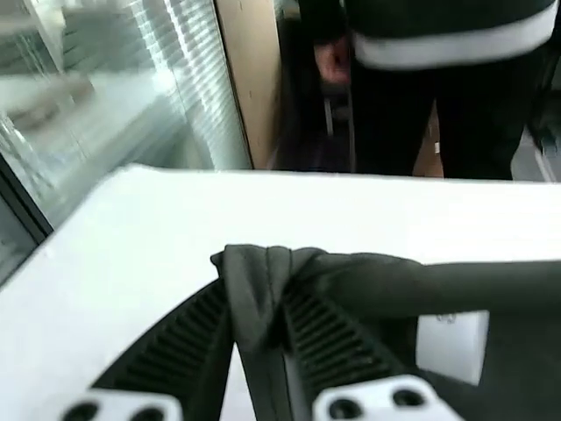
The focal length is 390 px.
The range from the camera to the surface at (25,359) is 43 centimetres.
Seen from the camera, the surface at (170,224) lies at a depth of 55 centimetres.
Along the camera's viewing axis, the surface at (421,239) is 48 centimetres out.
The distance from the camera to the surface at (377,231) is 50 centimetres.
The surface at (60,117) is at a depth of 82 centimetres.
